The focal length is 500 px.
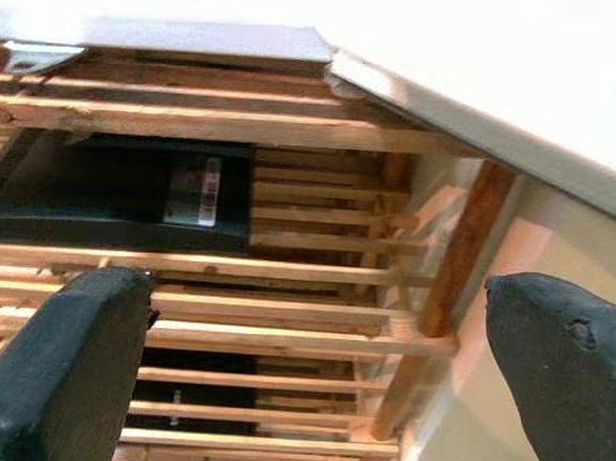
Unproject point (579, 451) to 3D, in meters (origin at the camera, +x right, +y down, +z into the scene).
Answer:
(0.041, 0.033, 0.076)

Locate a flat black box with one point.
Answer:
(105, 192)

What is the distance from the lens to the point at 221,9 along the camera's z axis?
0.29 m

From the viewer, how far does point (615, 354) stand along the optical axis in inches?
2.72

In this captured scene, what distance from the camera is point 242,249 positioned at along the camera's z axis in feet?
1.44

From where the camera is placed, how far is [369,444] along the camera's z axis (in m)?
0.59

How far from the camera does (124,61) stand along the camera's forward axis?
1.038ft

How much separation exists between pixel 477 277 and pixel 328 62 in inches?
7.71

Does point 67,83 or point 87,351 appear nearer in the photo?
point 87,351

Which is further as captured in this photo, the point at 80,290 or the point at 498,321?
the point at 498,321

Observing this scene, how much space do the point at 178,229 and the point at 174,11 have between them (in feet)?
0.62

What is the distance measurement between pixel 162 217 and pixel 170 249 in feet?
0.10

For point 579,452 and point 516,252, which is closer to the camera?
point 579,452

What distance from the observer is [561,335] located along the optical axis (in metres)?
0.08

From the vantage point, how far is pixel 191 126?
28.6cm

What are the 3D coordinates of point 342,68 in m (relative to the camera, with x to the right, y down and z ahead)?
(0.019, -0.094, 0.290)

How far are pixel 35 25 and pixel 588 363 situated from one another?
334 mm

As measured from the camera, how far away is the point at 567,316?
0.256 feet
